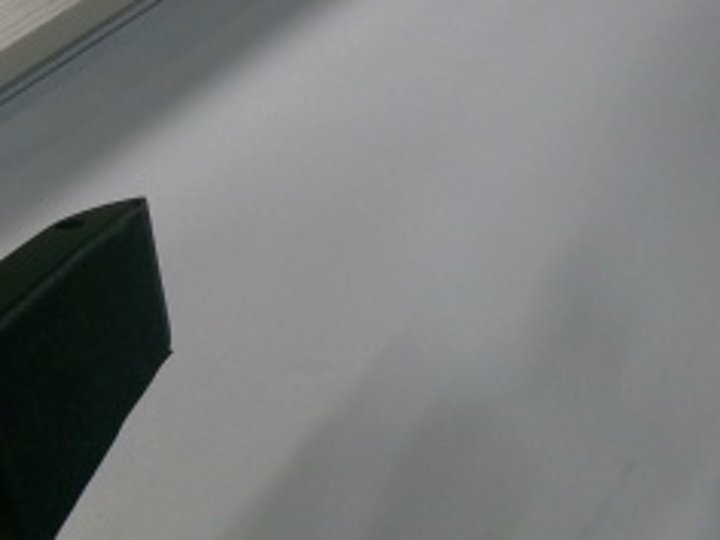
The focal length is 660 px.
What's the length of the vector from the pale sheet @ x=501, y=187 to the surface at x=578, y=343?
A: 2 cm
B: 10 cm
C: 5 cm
C
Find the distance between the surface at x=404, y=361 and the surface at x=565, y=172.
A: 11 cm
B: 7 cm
B
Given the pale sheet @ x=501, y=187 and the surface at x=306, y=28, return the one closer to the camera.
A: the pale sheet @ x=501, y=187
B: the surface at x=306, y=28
A
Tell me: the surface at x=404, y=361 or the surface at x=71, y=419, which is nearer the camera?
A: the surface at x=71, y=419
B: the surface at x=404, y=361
A
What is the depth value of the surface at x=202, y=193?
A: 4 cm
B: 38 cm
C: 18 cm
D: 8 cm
C
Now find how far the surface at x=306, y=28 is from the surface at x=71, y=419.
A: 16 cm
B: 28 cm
A
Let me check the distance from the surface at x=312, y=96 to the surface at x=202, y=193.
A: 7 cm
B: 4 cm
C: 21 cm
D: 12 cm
B
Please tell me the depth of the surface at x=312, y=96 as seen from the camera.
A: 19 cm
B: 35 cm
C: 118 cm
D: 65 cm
A
